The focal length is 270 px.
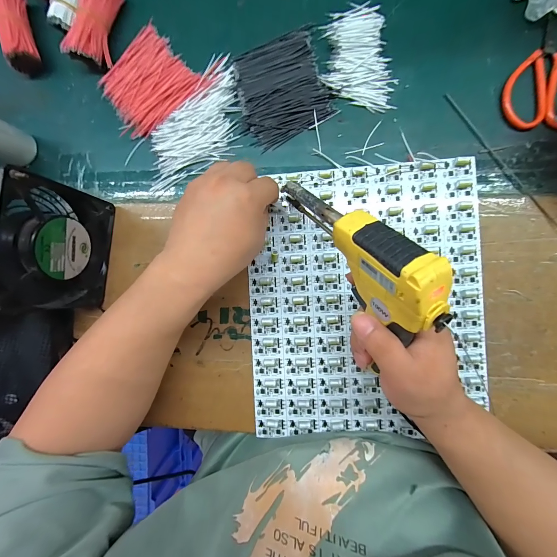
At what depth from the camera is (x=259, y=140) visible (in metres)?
0.311

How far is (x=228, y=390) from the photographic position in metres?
0.310

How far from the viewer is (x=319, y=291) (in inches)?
11.89

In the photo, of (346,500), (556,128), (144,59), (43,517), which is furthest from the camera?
(144,59)

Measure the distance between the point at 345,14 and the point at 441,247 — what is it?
0.903 feet

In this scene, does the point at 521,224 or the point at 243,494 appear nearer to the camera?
the point at 243,494

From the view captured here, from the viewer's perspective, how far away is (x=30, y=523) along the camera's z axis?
7.26 inches

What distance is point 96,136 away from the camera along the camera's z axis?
331mm

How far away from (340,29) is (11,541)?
512 mm

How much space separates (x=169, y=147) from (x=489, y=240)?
0.364 metres

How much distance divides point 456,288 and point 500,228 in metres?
0.075

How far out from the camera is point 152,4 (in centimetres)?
32.2

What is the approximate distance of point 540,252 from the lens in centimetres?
27.9

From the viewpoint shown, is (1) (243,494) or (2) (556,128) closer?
(1) (243,494)

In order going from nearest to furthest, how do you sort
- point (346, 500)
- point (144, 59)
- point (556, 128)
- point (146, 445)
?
point (346, 500) → point (556, 128) → point (144, 59) → point (146, 445)

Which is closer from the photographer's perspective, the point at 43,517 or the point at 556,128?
the point at 43,517

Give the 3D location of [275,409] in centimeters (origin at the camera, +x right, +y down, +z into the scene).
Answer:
(-0.3, 14.6, 30.5)

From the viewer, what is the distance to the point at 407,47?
0.974 feet

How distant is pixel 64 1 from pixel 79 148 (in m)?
0.151

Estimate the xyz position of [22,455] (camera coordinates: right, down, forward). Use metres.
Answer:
(-0.204, 0.142, 0.219)

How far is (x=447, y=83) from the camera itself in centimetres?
29.4

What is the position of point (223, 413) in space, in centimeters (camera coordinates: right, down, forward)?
(-6.3, 15.3, 31.1)

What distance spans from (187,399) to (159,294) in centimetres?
16.0
